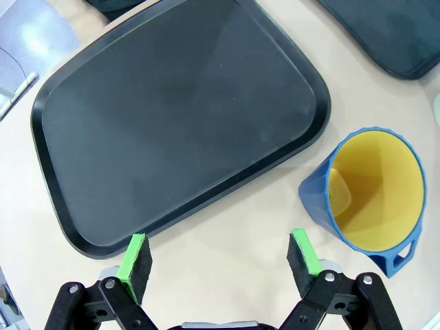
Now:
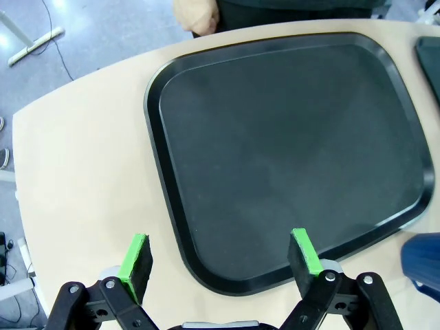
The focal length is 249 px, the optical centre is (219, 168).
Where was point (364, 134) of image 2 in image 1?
[207, 74]
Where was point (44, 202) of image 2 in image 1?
out of view
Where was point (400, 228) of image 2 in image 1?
[274, 162]
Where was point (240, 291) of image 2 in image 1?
[105, 251]
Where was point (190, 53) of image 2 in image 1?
[54, 72]
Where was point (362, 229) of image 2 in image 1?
[222, 173]
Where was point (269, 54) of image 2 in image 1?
[111, 44]
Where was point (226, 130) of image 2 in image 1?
[81, 119]
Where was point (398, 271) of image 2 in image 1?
[302, 217]
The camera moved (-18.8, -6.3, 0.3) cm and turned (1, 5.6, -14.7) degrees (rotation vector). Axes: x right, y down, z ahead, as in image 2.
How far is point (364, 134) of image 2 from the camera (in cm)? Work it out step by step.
Match in image 1: (207, 74)
Lens distortion: too large to triangulate
Estimated depth ≈ 26.5 cm
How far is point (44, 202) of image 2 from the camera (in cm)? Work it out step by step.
Match in image 1: out of view, so can't triangulate
Estimated depth ≈ 24.3 cm
